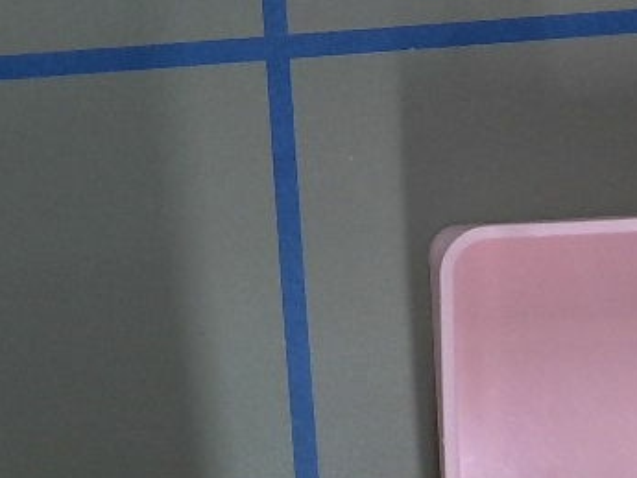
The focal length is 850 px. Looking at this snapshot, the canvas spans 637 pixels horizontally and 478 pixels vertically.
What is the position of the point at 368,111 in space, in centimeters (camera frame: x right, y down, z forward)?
(2.1, -5.3, 35.4)

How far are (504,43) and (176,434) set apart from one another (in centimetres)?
21.5

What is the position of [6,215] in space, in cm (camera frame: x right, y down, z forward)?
(-13.1, -1.0, 36.0)

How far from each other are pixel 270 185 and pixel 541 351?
0.435 feet

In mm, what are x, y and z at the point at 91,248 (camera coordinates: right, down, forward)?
(-95, 4, 361)

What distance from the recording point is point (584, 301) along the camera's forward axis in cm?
35.7

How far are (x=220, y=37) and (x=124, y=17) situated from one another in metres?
0.04

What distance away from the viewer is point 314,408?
36.8 cm

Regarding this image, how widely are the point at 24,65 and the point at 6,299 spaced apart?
0.10 metres

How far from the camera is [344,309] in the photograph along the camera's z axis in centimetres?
36.3

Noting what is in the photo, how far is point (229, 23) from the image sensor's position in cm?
35.1

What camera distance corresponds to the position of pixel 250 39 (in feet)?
1.15

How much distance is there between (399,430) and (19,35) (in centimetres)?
23.0

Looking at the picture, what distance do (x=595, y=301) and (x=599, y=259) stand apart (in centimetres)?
1.8

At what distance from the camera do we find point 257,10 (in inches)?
13.78

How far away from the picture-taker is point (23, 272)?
36.3 cm

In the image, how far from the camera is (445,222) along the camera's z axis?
359 millimetres

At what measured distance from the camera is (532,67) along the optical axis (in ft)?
1.15
